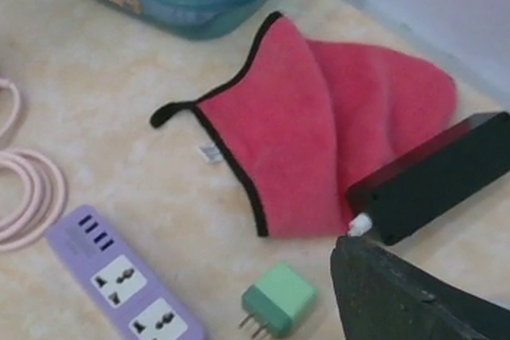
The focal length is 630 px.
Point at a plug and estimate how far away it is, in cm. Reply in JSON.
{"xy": [280, 298], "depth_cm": 48.0}
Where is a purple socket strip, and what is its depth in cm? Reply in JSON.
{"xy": [160, 330], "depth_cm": 47.2}
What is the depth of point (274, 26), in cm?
59.1
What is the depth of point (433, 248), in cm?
51.7
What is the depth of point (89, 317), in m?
0.514
